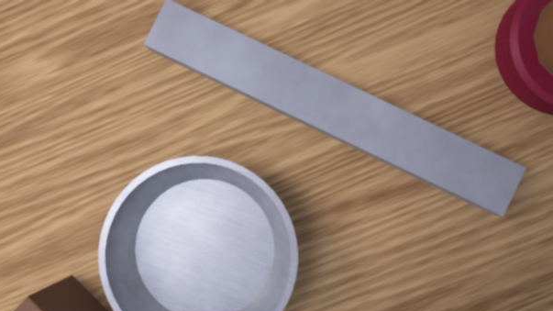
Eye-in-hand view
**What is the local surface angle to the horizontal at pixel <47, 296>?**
about 90 degrees

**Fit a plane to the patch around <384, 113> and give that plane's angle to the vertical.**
about 90 degrees

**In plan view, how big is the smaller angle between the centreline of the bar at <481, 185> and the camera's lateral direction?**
about 26 degrees

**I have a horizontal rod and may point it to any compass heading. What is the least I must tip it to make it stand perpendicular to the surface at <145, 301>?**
about 36 degrees

